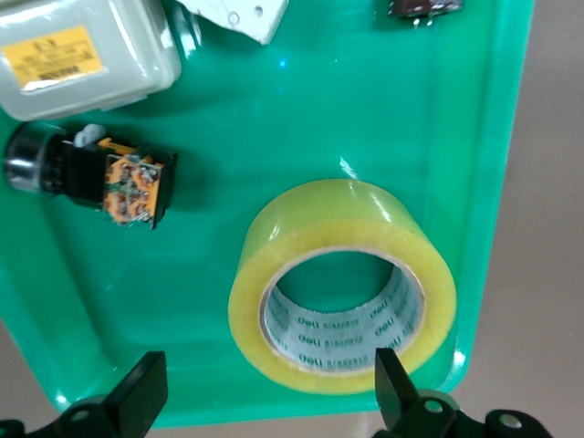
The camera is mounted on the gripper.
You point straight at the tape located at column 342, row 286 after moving 0.04 m to the right and 0.02 m up.
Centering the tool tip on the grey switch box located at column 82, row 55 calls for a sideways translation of 0.06 m to the left.
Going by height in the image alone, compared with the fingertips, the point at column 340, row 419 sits lower.
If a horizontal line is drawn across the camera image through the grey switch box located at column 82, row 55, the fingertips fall below it.
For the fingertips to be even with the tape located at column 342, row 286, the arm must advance 0.06 m.
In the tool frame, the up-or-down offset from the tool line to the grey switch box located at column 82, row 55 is 0.12 m up.
